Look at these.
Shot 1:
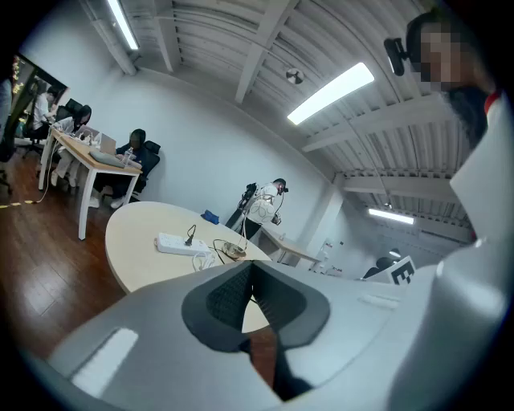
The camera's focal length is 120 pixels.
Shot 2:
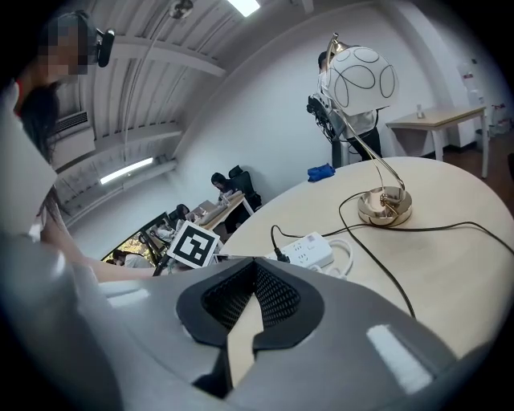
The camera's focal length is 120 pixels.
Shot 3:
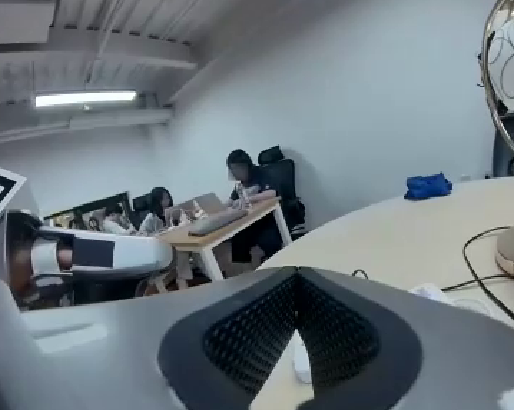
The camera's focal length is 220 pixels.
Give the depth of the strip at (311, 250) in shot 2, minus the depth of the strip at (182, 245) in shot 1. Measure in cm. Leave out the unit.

-16

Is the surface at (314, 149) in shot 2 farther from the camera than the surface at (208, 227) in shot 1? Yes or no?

yes

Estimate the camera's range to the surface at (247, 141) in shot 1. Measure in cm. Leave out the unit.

209

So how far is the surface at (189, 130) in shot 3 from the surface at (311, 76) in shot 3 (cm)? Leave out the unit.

191

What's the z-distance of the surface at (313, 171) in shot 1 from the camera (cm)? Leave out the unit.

273

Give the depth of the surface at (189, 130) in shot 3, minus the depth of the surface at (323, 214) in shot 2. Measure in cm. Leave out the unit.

257

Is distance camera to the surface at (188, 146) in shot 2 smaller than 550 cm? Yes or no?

yes

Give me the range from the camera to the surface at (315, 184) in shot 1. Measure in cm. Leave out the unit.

280

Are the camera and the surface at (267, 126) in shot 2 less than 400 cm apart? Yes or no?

yes

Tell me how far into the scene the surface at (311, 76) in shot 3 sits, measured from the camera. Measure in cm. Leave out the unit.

170

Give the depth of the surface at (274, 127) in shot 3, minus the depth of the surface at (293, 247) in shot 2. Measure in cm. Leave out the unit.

182

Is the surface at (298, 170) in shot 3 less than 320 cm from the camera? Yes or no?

yes

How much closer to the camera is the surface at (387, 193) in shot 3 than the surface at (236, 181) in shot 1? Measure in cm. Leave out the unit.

50

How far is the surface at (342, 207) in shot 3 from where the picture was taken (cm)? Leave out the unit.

195

